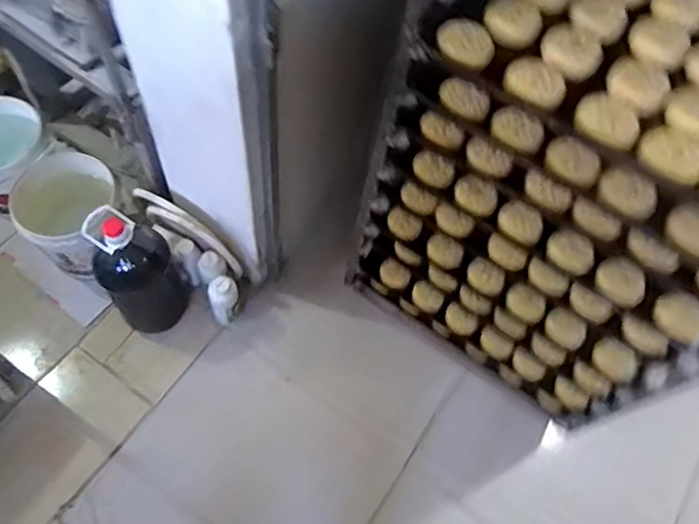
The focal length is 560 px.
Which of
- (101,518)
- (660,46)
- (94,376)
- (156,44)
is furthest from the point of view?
(94,376)

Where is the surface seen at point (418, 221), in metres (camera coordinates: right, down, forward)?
(0.137, -0.082, 1.162)

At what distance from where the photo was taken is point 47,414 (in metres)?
1.347

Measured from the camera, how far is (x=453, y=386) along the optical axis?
1506 mm

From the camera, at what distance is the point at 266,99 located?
951 millimetres

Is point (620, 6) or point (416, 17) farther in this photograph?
point (620, 6)

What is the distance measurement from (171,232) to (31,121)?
1.852ft

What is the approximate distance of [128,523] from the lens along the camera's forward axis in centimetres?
133.6

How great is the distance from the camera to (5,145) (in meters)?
1.547

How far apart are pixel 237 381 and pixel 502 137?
0.989 metres

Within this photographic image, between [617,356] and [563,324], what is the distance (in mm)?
112

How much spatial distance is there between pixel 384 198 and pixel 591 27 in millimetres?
451

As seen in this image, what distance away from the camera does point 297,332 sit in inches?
60.70

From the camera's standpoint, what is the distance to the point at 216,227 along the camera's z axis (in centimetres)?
145.0

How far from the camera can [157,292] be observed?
1.519 metres

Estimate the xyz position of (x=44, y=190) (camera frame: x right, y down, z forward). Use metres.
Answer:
(-0.758, -0.177, 1.352)

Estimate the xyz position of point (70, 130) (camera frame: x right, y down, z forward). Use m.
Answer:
(-0.786, -0.370, 1.539)

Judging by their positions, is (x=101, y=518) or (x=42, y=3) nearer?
(x=42, y=3)

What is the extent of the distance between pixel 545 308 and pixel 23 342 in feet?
4.229

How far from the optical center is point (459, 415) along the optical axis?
152.5 centimetres

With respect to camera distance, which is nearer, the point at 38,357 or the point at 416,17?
the point at 416,17

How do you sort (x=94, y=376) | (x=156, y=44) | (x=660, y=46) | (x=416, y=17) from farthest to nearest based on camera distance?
1. (x=94, y=376)
2. (x=156, y=44)
3. (x=660, y=46)
4. (x=416, y=17)

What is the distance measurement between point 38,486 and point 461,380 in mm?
1076
